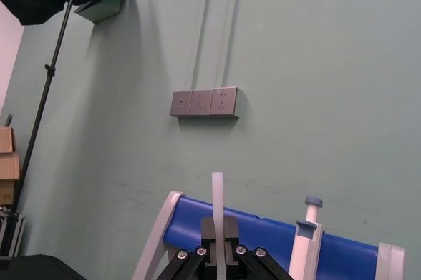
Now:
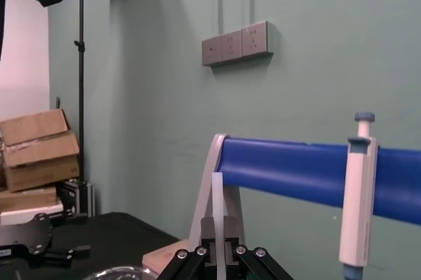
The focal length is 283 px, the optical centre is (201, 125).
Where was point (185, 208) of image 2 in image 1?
[123, 259]
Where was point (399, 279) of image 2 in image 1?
out of view
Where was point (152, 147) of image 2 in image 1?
[101, 187]
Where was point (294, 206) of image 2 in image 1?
hidden
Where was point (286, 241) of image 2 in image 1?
out of view
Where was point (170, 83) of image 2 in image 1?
[134, 125]
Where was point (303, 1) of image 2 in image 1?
[271, 77]
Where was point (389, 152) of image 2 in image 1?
[332, 238]
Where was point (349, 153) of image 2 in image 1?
[297, 235]
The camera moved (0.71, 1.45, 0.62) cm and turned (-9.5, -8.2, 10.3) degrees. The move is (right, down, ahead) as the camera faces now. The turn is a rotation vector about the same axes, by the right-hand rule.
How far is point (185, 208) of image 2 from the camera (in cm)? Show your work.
Same point in image 1: (123, 259)
Lens distortion: small
Corrected for the turn = (123, 259) rotated by (9.5, 8.2, -10.3) degrees = (187, 210)
Disparity in x = 187 - 185 = 2 px, too small to triangulate
Estimated depth ≈ 111.6 cm
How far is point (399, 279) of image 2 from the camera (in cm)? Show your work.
Same point in image 1: out of view, so can't triangulate
Estimated depth ≈ 58.3 cm
